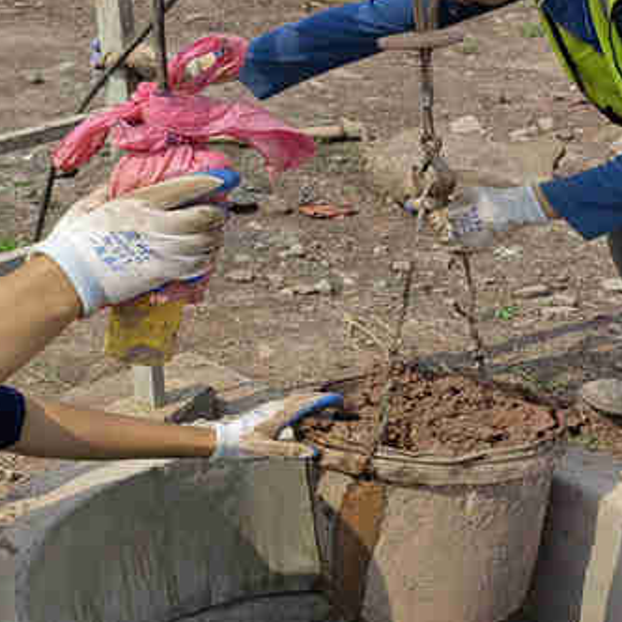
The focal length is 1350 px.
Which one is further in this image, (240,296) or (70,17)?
(70,17)

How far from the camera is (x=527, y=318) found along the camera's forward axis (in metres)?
4.45

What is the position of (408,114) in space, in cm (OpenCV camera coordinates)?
(44, -89, 626)

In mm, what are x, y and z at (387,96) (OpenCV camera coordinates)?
(363, -1013, 6508)

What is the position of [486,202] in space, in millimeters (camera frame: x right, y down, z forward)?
(359, -220, 2793)

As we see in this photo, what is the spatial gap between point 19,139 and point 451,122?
2660 mm

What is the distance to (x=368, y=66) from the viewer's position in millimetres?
6935

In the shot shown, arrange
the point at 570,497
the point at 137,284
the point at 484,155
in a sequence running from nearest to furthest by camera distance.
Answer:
the point at 137,284 → the point at 570,497 → the point at 484,155

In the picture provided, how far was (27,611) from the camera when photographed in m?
2.46

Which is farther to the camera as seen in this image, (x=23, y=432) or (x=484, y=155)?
(x=484, y=155)

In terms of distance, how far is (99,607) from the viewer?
290 cm

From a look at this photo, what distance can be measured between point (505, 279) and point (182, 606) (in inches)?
79.9

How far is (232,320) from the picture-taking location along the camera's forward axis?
4.38 meters

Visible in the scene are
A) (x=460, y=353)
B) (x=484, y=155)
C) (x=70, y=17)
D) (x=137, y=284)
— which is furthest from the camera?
(x=70, y=17)

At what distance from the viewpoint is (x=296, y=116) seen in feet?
20.7

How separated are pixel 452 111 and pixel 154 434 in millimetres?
3943

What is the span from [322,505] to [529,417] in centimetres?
44

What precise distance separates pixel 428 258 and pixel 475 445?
94.0 inches

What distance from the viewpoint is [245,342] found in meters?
4.22

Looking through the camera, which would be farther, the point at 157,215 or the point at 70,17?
the point at 70,17

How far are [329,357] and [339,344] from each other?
3.6 inches

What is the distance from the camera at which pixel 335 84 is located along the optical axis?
6.69 meters

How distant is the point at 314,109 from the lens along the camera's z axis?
6.35 meters
